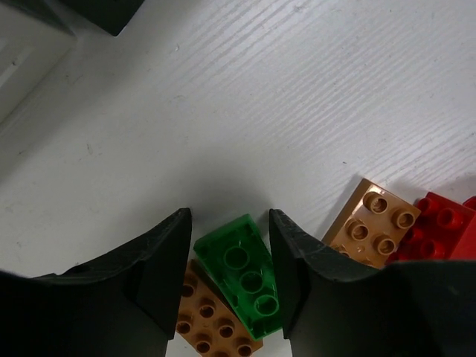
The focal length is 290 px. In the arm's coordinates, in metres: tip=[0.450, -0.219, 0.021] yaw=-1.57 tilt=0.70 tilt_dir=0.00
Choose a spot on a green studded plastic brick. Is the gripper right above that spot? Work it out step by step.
Green studded plastic brick: pixel (233, 254)
Going straight down, the gripper lands at: (228, 213)
Gap right in the picture ≈ 0.003 m
Gap up in the picture ≈ -0.018 m
Picture right, in the arm's axes = (cos(yaw), sin(yaw)) = (cos(-1.57), sin(-1.57)) = (0.001, -1.000)
Picture up, in the arm's axes = (-sin(yaw), cos(yaw)) = (1.000, 0.001)
Move = gap right · picture right + gap up · picture up = 0.003 · (0.001, -1.000) + (-0.018) · (1.000, 0.001) = (-0.018, -0.003) m
Goal = tip + move = (0.450, -0.219) + (-0.018, -0.003) = (0.432, -0.222) m
Distance to move = √((-0.018)² + (-0.003)²) = 0.018 m
Lined up (within 0.02 m)? 0.018 < 0.02, so yes
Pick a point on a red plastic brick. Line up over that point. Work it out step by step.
Red plastic brick: pixel (443, 230)
Going straight down, the gripper lands at: (228, 213)
Gap right in the picture ≈ 0.099 m
Gap up in the picture ≈ -0.003 m
Picture right, in the arm's axes = (cos(yaw), sin(yaw)) = (cos(-1.57), sin(-1.57)) = (0.001, -1.000)
Picture up, in the arm's axes = (-sin(yaw), cos(yaw)) = (1.000, 0.001)
Move = gap right · picture right + gap up · picture up = 0.099 · (0.001, -1.000) + (-0.003) · (1.000, 0.001) = (-0.003, -0.099) m
Goal = tip + move = (0.450, -0.219) + (-0.003, -0.099) = (0.447, -0.318) m
Distance to move = √((-0.003)² + (-0.099)²) = 0.099 m
Already lined up (within 0.02 m)? 0.099 ≥ 0.02, so no
